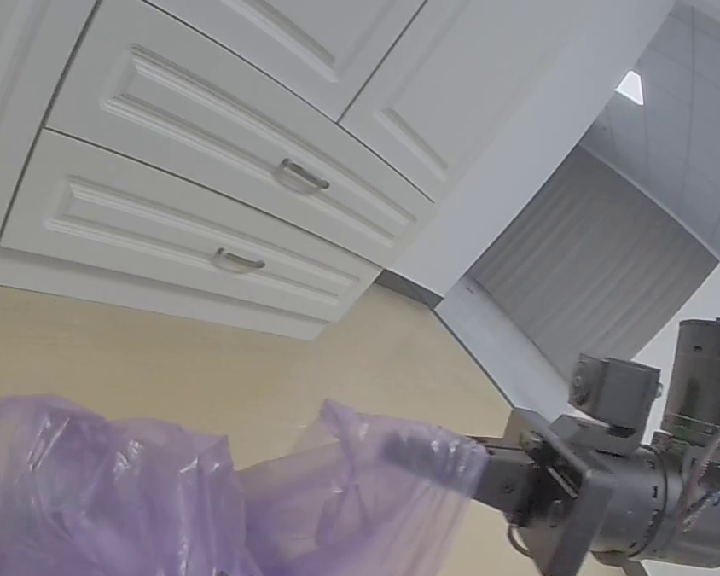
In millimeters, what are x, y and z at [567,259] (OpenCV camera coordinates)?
(2848, -413, 6234)

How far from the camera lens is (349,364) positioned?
120.1 centimetres

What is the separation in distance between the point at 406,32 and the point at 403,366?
3.539ft

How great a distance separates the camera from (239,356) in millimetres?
837

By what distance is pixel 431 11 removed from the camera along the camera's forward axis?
2.210 ft

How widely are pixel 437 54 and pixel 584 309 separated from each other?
20.206 ft

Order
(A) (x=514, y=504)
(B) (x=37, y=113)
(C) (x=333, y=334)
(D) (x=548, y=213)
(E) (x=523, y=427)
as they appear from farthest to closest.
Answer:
(D) (x=548, y=213)
(C) (x=333, y=334)
(B) (x=37, y=113)
(E) (x=523, y=427)
(A) (x=514, y=504)

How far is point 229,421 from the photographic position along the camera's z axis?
0.662m

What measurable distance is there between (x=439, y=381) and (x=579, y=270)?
5.242m

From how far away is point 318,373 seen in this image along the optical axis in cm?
102.8

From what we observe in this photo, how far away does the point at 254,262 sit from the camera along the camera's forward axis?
0.784 metres

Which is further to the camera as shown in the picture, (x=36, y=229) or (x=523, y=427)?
(x=36, y=229)

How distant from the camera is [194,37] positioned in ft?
1.550

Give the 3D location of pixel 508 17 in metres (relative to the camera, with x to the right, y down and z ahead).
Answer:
(0.299, -0.481, 0.782)

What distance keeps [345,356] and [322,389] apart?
0.839 ft

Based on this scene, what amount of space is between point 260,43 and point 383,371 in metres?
1.011

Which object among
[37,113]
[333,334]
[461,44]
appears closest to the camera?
[37,113]

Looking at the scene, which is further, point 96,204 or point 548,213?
point 548,213

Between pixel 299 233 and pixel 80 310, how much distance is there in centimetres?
41.0

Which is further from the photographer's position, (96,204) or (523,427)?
(96,204)

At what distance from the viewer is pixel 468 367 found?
2301 millimetres

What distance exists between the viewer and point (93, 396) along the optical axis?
0.492 meters

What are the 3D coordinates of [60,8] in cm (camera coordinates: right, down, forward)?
(-28.0, -31.1, 35.3)
